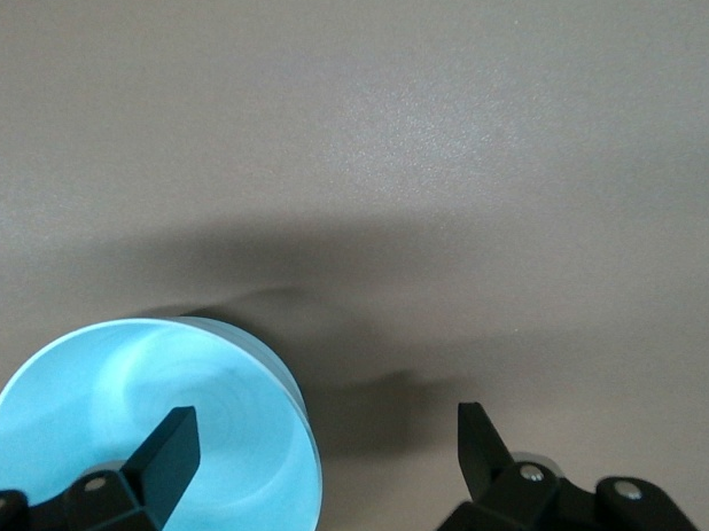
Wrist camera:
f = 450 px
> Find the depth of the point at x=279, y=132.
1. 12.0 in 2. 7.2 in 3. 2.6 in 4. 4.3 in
2
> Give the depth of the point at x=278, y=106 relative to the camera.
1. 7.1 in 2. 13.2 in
1
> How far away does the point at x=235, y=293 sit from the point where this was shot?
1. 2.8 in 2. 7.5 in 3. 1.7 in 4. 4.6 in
2
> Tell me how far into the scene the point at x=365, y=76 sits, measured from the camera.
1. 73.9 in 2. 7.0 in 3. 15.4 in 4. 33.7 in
2
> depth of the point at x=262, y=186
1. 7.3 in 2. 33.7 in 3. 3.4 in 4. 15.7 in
1
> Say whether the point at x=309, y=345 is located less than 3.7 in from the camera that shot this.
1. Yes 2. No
2
